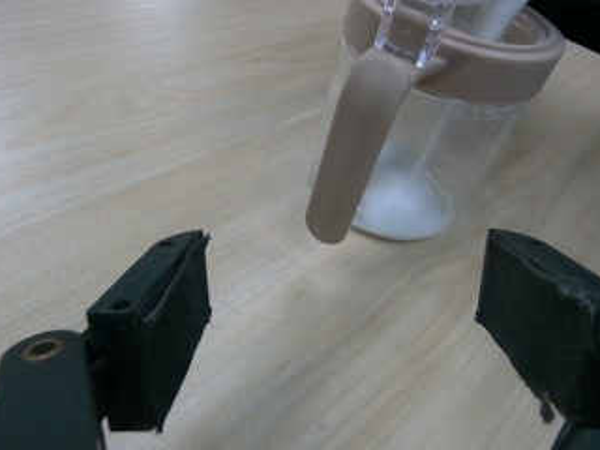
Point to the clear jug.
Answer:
(426, 141)

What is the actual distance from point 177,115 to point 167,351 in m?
0.183

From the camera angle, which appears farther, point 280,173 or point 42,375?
point 280,173

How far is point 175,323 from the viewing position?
0.077 meters

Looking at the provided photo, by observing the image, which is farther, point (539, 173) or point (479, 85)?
point (539, 173)

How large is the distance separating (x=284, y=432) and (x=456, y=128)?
0.385ft

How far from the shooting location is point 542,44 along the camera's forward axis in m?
0.130

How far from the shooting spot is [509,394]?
14.7cm

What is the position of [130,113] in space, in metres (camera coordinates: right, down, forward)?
(-0.092, -0.061, 0.223)

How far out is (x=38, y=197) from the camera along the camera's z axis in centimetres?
17.3

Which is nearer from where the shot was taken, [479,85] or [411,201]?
[479,85]

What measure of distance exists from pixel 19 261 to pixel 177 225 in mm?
58

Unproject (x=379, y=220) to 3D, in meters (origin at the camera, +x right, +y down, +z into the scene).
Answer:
(0.036, -0.002, 0.180)

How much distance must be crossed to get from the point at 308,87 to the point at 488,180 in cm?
13.2

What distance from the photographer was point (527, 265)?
3.10 inches

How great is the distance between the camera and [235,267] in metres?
0.167

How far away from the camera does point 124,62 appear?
0.257 metres

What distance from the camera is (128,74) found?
0.817 ft
